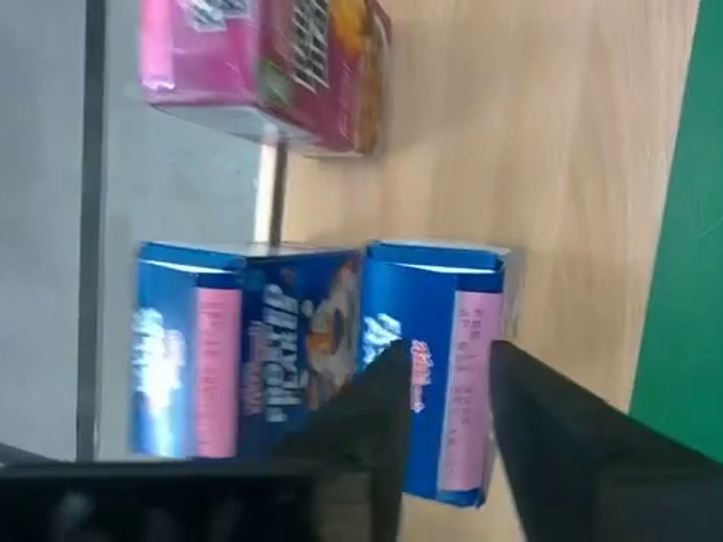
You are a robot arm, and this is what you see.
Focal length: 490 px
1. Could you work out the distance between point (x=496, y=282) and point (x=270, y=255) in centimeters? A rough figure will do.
8
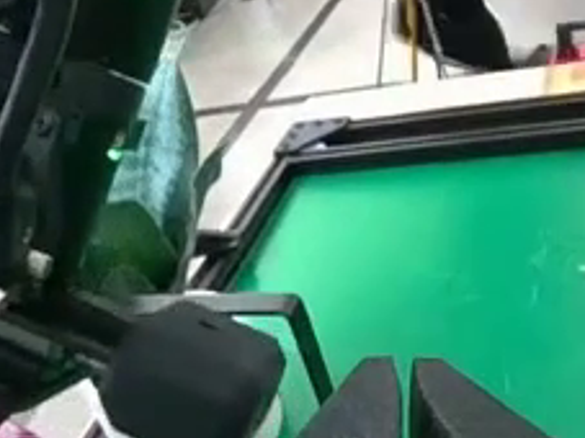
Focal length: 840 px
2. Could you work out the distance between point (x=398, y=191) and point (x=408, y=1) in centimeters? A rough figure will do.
69
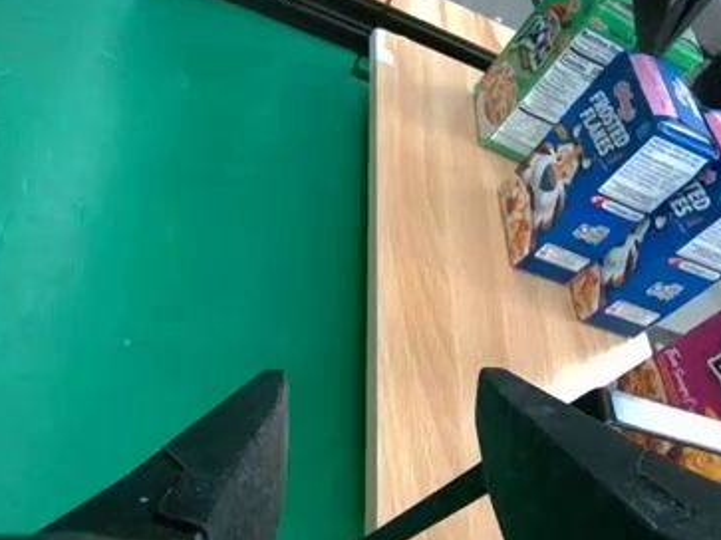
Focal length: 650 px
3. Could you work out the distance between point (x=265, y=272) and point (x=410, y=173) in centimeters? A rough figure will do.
12
